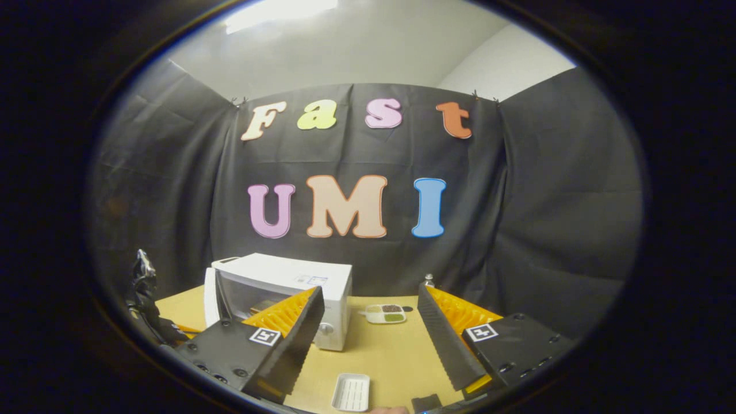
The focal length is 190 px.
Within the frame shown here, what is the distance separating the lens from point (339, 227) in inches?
32.41

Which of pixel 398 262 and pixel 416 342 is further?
pixel 398 262

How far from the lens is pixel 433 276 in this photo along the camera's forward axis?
2.716 feet

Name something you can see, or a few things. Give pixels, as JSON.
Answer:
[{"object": "wall", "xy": [547, 230]}]

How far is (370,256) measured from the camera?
2.710ft

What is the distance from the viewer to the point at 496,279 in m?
0.749

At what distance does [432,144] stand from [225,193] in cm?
114.7

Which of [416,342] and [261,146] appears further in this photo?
[261,146]

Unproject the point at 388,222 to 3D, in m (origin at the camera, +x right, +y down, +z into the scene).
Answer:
(0.090, 0.062, 0.828)

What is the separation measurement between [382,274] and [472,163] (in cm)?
78.9

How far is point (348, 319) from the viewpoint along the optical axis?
0.564 m

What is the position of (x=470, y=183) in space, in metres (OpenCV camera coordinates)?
(0.514, -0.159, 0.820)

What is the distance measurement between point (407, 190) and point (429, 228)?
227 millimetres

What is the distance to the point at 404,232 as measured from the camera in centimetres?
83.0

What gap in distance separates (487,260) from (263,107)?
166.9 centimetres

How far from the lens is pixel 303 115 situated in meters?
0.821

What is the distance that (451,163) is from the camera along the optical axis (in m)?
0.827
